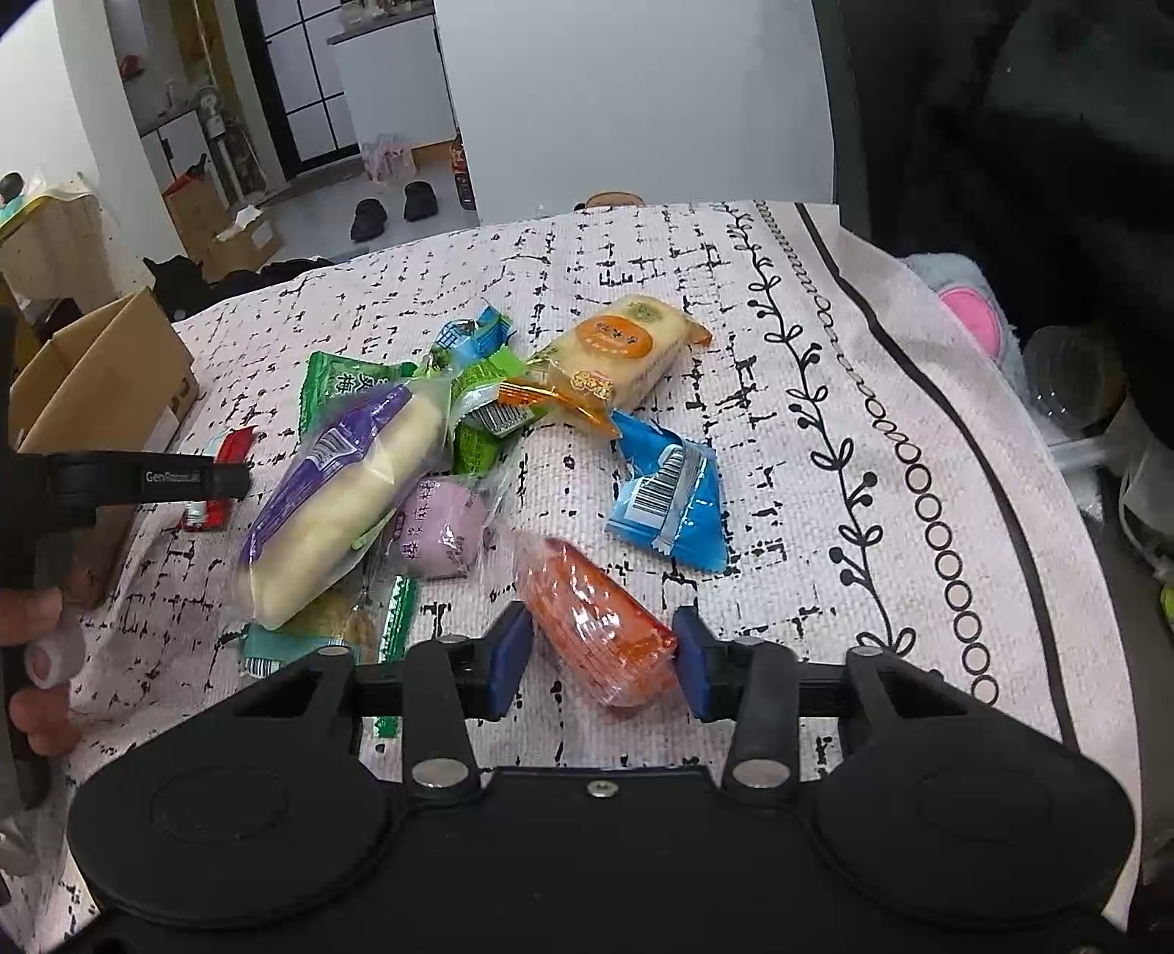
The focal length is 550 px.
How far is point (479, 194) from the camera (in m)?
1.224
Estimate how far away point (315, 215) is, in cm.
193.3
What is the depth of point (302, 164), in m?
2.468
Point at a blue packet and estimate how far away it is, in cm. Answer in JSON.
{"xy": [666, 511], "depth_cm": 18.2}
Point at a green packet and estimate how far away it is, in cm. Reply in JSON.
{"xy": [332, 376], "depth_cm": 24.3}
